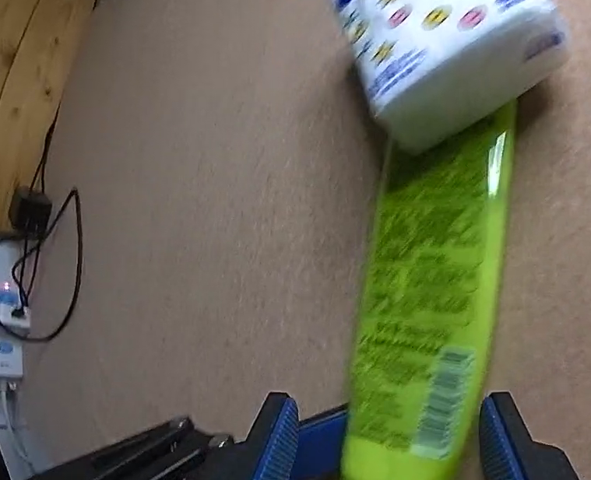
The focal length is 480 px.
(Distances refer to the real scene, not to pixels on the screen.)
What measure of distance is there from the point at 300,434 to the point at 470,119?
10.2 centimetres

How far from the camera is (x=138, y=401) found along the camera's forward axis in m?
0.26

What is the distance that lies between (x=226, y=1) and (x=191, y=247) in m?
0.16

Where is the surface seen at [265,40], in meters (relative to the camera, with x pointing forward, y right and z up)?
(0.232, -0.019, 0.102)

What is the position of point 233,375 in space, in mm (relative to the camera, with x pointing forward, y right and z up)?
(198, -27, -57)

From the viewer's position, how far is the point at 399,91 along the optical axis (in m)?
0.12

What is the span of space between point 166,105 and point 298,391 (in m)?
0.22

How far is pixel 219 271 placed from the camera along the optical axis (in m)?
0.22

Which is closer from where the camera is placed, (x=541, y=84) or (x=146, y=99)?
(x=541, y=84)

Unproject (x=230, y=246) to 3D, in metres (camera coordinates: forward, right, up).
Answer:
(0.215, -0.029, -0.003)

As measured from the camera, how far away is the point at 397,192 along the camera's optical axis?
137mm

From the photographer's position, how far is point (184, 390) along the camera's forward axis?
227 mm

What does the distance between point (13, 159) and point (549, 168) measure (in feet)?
2.13

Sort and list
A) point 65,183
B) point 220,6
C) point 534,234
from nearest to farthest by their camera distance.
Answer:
point 534,234, point 220,6, point 65,183

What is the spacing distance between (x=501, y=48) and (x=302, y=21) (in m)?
0.13

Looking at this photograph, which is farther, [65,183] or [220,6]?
[65,183]

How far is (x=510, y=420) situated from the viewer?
0.09 m

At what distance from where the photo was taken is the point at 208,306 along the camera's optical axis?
0.726ft

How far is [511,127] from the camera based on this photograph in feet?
0.39

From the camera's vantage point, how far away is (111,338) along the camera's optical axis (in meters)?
0.30

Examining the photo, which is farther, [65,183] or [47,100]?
[47,100]

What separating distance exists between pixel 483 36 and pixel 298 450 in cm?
12.4

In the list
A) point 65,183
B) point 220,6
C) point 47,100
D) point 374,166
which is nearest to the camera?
point 374,166
